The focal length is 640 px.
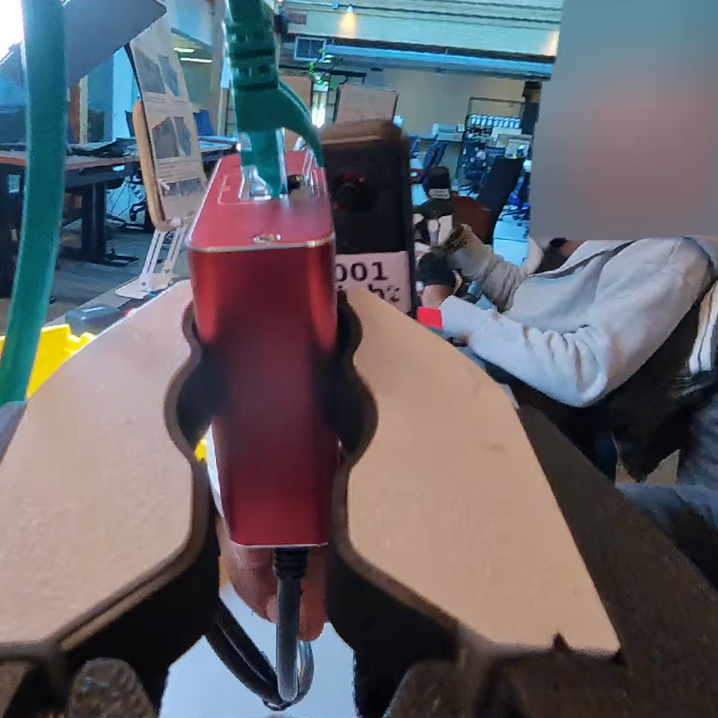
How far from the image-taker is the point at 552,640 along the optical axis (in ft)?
0.222

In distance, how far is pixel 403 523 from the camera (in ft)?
0.255

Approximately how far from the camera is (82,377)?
0.309 feet

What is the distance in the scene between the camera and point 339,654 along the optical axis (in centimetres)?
43.7

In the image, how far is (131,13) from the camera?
62.0 centimetres

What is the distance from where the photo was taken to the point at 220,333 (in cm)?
10.4

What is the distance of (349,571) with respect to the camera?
0.237ft

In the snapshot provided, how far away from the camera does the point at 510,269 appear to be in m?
1.305

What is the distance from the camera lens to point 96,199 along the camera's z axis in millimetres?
3997
